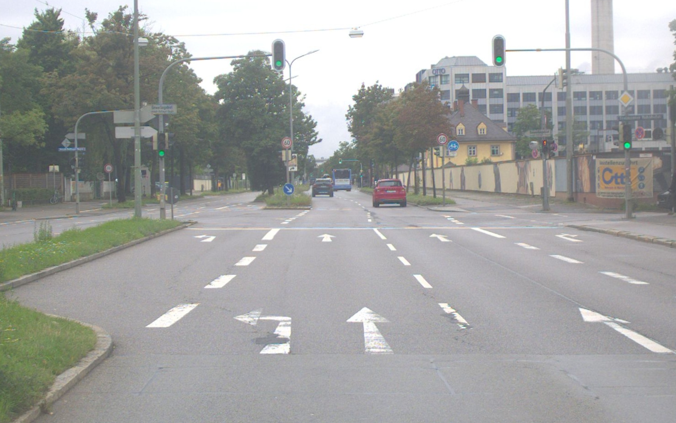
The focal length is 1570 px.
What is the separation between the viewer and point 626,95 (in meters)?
52.2

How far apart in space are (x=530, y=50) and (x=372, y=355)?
131ft

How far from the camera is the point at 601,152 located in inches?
2786

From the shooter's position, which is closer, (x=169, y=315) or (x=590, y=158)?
(x=169, y=315)

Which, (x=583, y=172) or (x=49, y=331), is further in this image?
(x=583, y=172)

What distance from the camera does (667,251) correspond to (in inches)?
1271

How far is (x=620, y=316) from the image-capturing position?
17.9 metres

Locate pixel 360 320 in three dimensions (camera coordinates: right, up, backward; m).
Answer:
(0.25, -1.18, -17.09)

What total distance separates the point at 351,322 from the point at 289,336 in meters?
1.67

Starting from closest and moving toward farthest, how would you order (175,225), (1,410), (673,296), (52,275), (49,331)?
(1,410) → (49,331) → (673,296) → (52,275) → (175,225)

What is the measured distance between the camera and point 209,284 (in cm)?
2292

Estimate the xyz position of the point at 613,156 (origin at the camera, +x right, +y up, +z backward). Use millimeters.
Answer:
(12385, 2418, -70589)

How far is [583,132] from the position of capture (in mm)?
76514

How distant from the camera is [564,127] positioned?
70.9m

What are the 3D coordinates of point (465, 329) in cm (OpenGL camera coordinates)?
(133, -121, -1630)

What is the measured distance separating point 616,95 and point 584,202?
883 inches

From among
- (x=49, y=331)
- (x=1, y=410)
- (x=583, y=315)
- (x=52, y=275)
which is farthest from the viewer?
(x=52, y=275)

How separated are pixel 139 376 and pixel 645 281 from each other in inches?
510

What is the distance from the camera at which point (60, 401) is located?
10211mm

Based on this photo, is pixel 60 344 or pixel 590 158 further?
pixel 590 158

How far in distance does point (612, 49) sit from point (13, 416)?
45.0 m

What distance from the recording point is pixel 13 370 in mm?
9966

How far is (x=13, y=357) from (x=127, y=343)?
411 cm
